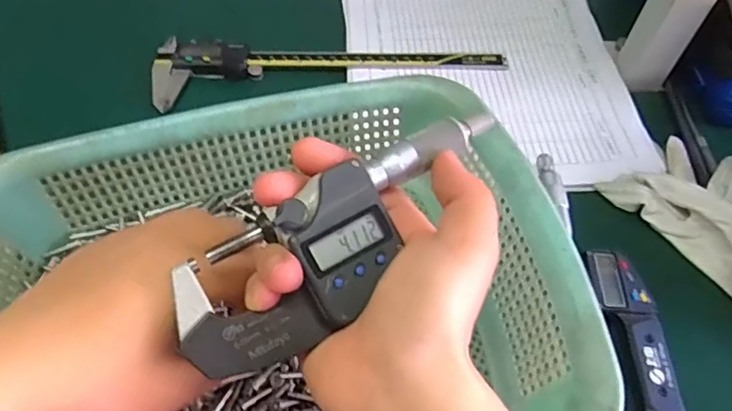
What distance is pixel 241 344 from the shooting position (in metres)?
0.21

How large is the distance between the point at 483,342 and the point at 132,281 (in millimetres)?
194

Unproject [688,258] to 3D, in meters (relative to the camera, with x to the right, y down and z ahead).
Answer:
(0.211, 0.034, 0.360)

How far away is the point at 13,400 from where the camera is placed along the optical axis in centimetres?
18.7

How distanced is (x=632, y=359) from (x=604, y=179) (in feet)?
0.42

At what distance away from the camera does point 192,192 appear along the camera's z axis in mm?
345

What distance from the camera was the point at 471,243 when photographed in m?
0.20

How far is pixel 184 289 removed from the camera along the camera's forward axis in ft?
0.68

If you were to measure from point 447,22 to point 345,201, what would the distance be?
1.058 feet

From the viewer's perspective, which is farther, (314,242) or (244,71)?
(244,71)

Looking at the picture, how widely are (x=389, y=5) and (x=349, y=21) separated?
0.04 metres

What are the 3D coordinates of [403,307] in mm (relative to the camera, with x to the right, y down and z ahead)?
(13, 35, 190)

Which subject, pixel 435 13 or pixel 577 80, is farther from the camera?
pixel 435 13

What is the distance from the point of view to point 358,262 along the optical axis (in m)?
0.22

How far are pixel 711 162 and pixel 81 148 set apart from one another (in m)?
0.41

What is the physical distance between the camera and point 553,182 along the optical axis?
36.9cm

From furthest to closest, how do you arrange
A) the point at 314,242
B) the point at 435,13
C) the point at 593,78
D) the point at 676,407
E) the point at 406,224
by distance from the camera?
1. the point at 435,13
2. the point at 593,78
3. the point at 676,407
4. the point at 406,224
5. the point at 314,242

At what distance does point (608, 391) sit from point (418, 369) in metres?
0.11

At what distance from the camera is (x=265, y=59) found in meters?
0.45

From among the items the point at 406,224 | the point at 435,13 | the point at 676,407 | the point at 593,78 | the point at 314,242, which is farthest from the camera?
the point at 435,13

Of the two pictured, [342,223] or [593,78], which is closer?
[342,223]

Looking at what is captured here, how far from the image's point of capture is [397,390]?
0.18m

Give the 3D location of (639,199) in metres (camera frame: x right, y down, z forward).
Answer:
(0.181, -0.004, 0.366)
